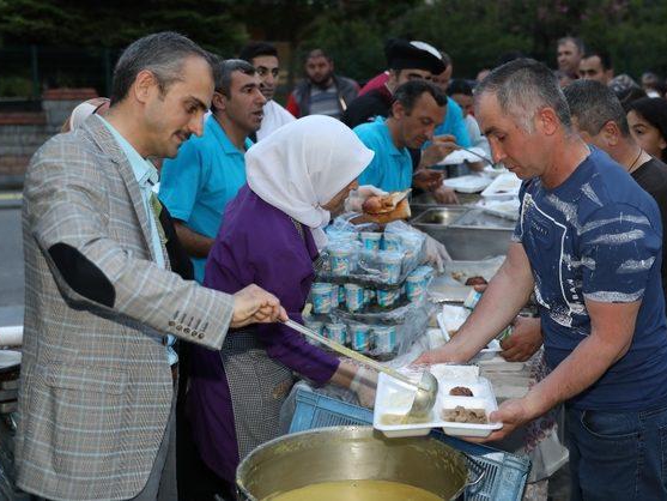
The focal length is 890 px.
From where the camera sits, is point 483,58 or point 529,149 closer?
point 529,149

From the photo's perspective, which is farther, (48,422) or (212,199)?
(212,199)

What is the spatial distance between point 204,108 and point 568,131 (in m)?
0.95

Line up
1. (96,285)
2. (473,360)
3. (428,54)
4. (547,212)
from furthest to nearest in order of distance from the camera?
(428,54)
(473,360)
(547,212)
(96,285)

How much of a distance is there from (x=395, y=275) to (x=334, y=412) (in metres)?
0.82

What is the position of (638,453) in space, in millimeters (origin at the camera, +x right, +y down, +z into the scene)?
(849, 564, 2464)

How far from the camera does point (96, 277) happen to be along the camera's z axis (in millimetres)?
1968

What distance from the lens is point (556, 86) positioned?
7.55 ft

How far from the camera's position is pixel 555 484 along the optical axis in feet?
13.5

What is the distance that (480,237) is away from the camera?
472 centimetres

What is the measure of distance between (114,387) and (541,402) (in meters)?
1.08

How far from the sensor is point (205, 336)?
211 cm

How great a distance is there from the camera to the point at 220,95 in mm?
4245

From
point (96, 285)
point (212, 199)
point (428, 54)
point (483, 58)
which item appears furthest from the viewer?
point (483, 58)

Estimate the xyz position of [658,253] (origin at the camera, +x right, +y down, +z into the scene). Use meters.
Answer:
(0.82, 0.01, 2.25)

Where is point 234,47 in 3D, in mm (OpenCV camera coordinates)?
(-1877, -3835, 16881)

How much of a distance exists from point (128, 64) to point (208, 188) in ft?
5.56

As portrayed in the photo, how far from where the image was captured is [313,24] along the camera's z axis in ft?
74.3

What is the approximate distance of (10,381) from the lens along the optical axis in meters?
2.78

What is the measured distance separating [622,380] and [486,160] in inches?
168

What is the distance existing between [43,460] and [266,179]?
1052mm

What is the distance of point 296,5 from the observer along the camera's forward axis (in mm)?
22396

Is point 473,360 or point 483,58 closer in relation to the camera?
point 473,360
